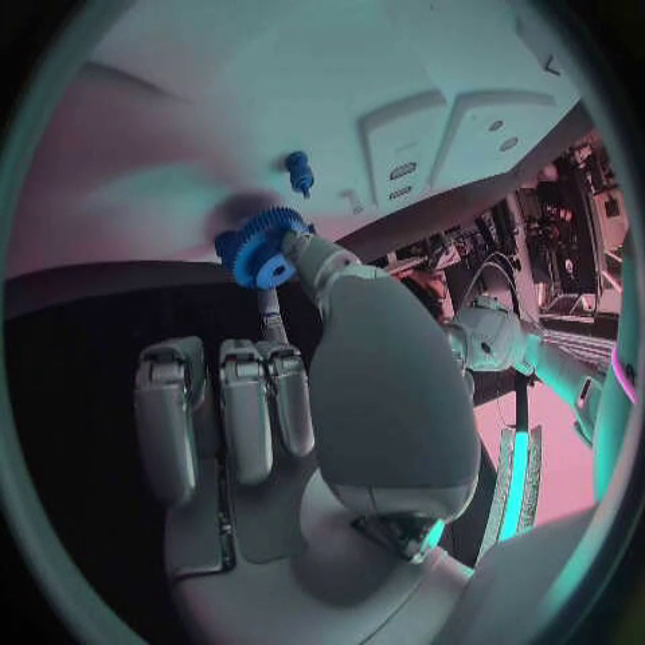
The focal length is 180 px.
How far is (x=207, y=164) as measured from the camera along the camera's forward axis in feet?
0.218

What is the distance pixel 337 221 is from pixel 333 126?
0.401 ft

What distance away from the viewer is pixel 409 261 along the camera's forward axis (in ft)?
4.385

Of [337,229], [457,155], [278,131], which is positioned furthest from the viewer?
[337,229]

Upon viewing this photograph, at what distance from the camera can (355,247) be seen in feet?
1.132

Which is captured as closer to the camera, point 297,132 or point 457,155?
point 297,132

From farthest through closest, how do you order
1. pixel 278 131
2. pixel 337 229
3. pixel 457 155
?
pixel 337 229
pixel 457 155
pixel 278 131

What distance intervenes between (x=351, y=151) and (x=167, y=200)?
0.369 ft

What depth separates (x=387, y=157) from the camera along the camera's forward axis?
10.1 cm

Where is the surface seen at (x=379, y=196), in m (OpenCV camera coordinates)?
(0.060, -0.097, 0.155)

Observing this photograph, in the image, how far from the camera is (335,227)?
0.213 metres

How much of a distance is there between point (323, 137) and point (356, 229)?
0.564 ft

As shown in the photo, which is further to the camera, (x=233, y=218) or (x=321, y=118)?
(x=233, y=218)

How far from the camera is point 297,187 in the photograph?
0.091 meters

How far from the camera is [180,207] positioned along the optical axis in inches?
3.17

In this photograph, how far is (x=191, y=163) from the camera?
61mm

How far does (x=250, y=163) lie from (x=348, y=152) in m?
0.062

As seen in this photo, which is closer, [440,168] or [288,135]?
[288,135]

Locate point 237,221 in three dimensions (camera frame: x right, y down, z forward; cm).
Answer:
(-6.2, -6.2, 12.3)

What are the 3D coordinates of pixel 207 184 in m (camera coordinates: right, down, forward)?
(-0.060, -0.060, 0.078)

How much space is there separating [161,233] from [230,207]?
0.050 metres

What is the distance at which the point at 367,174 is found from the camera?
0.407ft

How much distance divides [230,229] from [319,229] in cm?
10.5
